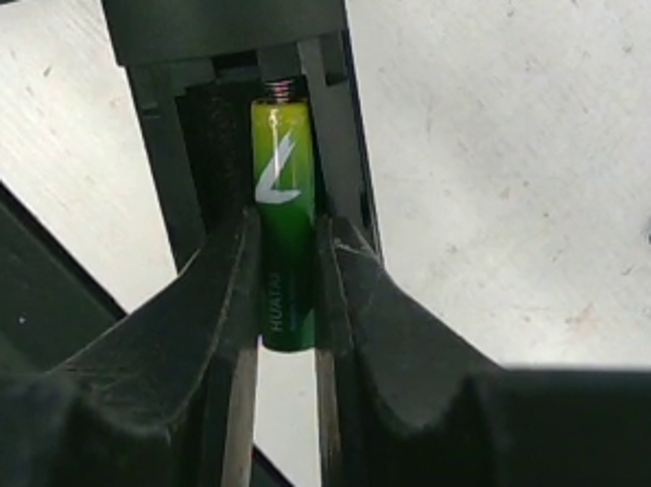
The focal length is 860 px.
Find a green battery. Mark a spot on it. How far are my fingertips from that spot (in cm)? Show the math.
Where the fingertips would meet: pixel (286, 232), depth ~ 14.9 cm
Green battery: pixel (280, 125), depth ~ 14.2 cm
Ahead = object depth - fingertip depth = 14.2 - 14.9 = -0.7 cm
Right of the fingertips ~ -0.1 cm
Down from the fingertips ~ -1.8 cm
Straight-line distance = sqrt(ahead**2 + right**2 + down**2) = sqrt((-0.7)**2 + (-0.1)**2 + (-1.8)**2) = 1.9 cm
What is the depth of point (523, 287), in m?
0.30
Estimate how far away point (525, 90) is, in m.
0.28
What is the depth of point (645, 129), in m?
0.28
